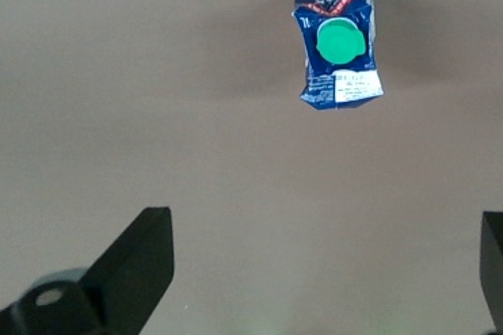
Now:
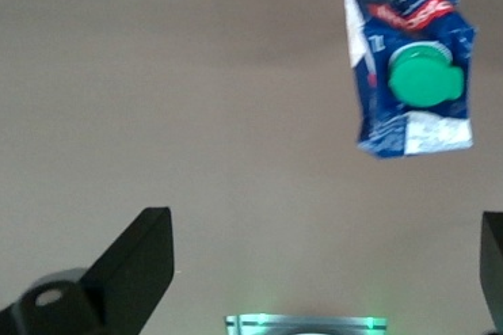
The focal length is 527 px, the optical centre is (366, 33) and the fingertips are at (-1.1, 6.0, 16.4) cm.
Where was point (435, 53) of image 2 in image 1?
[345, 23]
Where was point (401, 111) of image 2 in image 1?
[329, 72]
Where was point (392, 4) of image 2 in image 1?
[321, 5]
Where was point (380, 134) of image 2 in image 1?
[315, 87]
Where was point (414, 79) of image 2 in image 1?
[331, 42]
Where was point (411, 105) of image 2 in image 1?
[334, 65]
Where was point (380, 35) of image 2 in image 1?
[306, 17]
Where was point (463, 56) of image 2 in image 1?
[364, 25]
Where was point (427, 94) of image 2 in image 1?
[342, 53]
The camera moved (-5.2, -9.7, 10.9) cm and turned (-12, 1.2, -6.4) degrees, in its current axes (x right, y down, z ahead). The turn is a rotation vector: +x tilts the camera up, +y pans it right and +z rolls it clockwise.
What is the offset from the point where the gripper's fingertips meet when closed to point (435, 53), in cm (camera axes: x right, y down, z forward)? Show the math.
Match in image 1: (345, 23)
Lens distortion: small
With the camera's turn undone = (345, 23) rotated by (12, -1.2, 6.4) degrees = (341, -92)
Disparity in y = -92 - 53 = -145 px
Pixels from centre = -92 - 33 = -125 px
Depth = (focal length · move down - pixels from centre · move ahead) / disparity = (527 · (-9.7) - (-125) · 10.9) / (-145) = (-5111.9 - (-1362.5)) / (-145) = -3749.4 / (-145) = 25.9 cm
Right of the camera = (x - centre x) · depth / focal length = (435 - 366) · 25.9 / 527 = 3.4 cm
Down from the camera = (y - centre y) · depth / focal length = (53 - 33) · 25.9 / 527 = 1.0 cm
From the fingertips = (right, down, depth) - fingertips = (3.4, 1.0, 25.9) - (-1.1, 6.0, 16.4) = (4.5, -5.0, 9.5) cm
Between the fingers? no
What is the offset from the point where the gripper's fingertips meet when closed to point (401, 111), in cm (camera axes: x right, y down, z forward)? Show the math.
Match in image 1: (329, 72)
Lens distortion: small
With the camera's turn undone = (329, 72) rotated by (12, -1.2, 6.4) degrees = (320, -44)
Disparity in y = -44 - 111 = -155 px
Pixels from centre = -44 - 33 = -77 px
Depth = (focal length · move down - pixels from centre · move ahead) / disparity = (527 · (-9.7) - (-77) · 10.9) / (-155) = (-5111.9 - (-839.3)) / (-155) = -4272.6 / (-155) = 27.6 cm
Right of the camera = (x - centre x) · depth / focal length = (401 - 366) · 27.6 / 527 = 1.8 cm
Down from the camera = (y - centre y) · depth / focal length = (111 - 33) · 27.6 / 527 = 4.1 cm
From the fingertips = (right, down, depth) - fingertips = (1.8, 4.1, 27.6) - (-1.1, 6.0, 16.4) = (2.9, -1.9, 11.2) cm
Between the fingers? no
